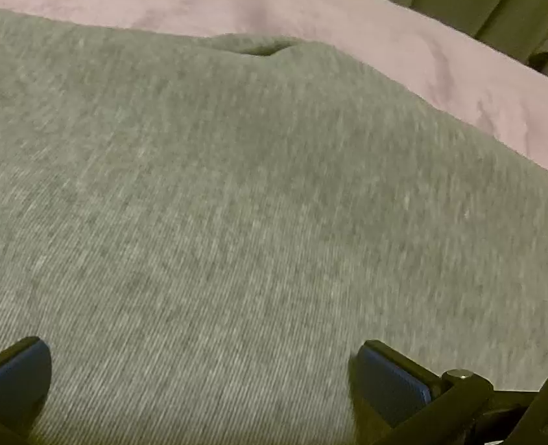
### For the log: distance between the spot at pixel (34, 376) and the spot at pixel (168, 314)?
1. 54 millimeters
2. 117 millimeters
1. 54 millimeters

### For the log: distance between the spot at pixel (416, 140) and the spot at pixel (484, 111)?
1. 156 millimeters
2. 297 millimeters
1. 156 millimeters

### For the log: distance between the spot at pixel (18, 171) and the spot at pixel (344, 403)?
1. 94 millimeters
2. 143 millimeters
2. 143 millimeters

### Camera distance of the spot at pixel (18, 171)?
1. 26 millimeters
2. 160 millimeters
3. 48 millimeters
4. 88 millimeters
2. 160 millimeters

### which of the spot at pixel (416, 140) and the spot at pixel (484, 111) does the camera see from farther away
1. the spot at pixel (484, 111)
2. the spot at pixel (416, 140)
1. the spot at pixel (484, 111)

